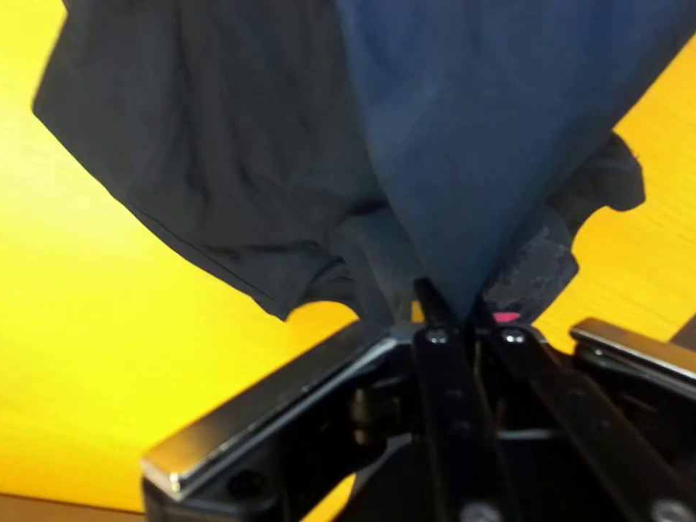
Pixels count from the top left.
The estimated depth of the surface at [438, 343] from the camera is 120 mm.
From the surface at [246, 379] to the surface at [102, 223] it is 155 mm.
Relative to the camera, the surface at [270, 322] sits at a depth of 390 mm.
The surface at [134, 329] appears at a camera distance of 398 mm.
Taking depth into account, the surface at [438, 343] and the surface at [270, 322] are 282 mm apart.
